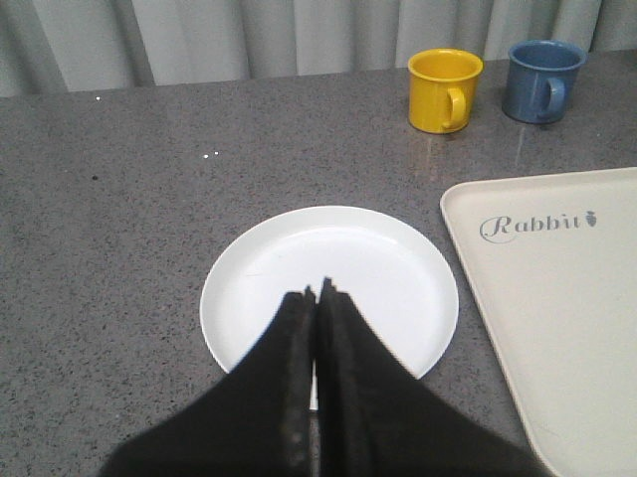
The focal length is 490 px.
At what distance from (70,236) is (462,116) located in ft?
1.301

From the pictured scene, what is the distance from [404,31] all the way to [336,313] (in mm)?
614

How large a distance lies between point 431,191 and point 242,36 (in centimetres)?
35.2

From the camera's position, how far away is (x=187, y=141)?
1.840 feet

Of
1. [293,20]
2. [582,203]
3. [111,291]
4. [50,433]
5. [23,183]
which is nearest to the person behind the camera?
[50,433]

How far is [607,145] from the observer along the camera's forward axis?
19.55 inches

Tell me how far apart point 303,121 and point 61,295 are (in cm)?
31.6

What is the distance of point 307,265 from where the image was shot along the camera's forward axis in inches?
15.77

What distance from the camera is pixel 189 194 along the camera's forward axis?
0.484 meters

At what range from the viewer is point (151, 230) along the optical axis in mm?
447

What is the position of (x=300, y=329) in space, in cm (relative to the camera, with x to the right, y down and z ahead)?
(-0.4, 2.3, 9.9)

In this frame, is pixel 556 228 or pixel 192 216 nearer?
pixel 556 228

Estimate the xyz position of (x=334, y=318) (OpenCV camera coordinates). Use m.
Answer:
(0.003, 0.021, 0.102)

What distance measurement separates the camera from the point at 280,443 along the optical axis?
6.0 cm

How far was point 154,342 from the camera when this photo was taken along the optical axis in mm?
353

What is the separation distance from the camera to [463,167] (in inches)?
19.17

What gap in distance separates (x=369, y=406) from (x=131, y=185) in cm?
47.9

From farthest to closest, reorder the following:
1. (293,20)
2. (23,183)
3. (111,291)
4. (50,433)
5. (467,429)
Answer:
(293,20) → (23,183) → (111,291) → (50,433) → (467,429)

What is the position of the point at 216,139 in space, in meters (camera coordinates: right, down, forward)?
(-0.118, -0.088, 0.560)

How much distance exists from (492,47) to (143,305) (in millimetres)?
558

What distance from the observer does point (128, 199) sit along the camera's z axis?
485mm

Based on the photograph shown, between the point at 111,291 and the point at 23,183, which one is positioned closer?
the point at 111,291

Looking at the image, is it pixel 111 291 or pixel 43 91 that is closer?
pixel 111 291
